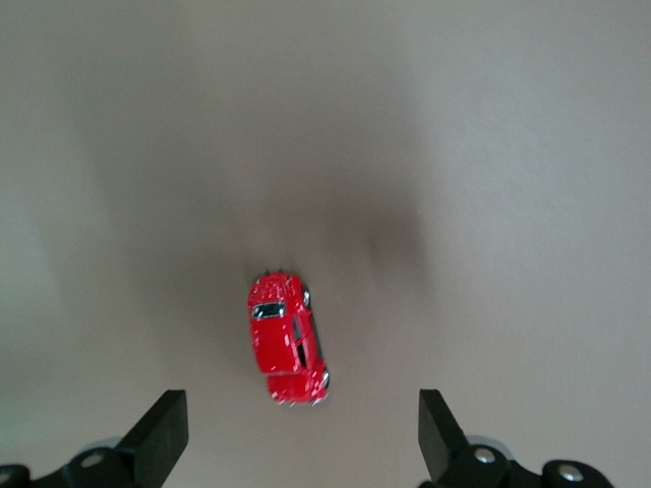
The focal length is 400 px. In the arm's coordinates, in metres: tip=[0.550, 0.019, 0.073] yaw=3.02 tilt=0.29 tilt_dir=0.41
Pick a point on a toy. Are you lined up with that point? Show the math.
Toy: pixel (286, 343)
Spot straight below the gripper: (345, 318)
Gap right in the picture ~ -0.029 m
Gap up in the picture ~ -0.006 m
Picture right, in the arm's axes = (cos(yaw), sin(yaw)) = (cos(3.02), sin(3.02)) = (-0.993, 0.121)
Picture up, in the arm's axes = (-sin(yaw), cos(yaw)) = (-0.121, -0.993)
Move = gap right * picture right + gap up * picture up = -0.029 * (-0.993, 0.121) + (-0.006) * (-0.121, -0.993) = (0.030, 0.002) m
New position = tip + move = (0.550, 0.019) + (0.030, 0.002) = (0.580, 0.021) m
Distance to move = sqrt(0.030**2 + 0.002**2) = 0.030 m
Lined up (within 0.02 m)? 0.030 >= 0.02, so no
